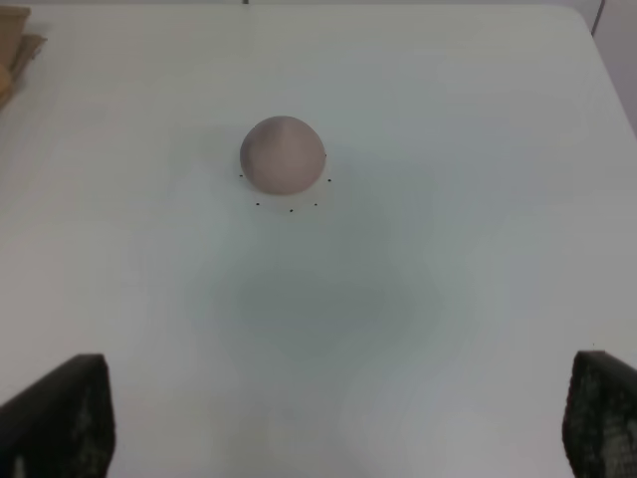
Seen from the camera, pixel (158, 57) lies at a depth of 620 millimeters.
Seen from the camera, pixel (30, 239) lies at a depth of 468 millimeters.
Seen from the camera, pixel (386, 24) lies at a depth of 670 millimeters.
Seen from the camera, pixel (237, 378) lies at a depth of 399 millimeters.
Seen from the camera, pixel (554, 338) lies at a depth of 425 millimeters.
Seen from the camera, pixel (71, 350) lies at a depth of 409 millimeters.
